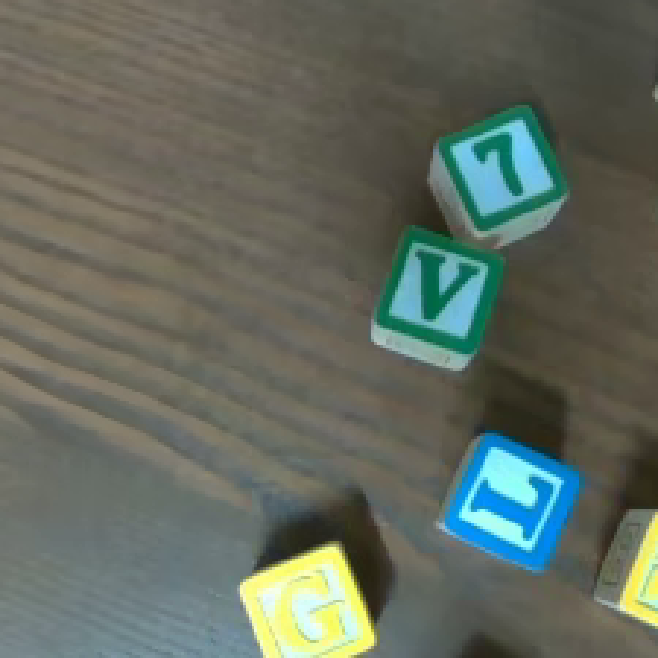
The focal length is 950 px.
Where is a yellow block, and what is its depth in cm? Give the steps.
Location: (302, 598)
Edges: (255, 635), (358, 594)
Size in pixels = √((358 − 255)² + (635 − 594)²) = 111 px
Real size ≈ 3.0 cm
Distance = focal length × real size ÷ size in pixels = 950 × 3.0 ÷ 111 = 25.7 cm
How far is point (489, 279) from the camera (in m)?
0.27
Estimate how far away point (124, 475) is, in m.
0.29
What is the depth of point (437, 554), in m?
0.29
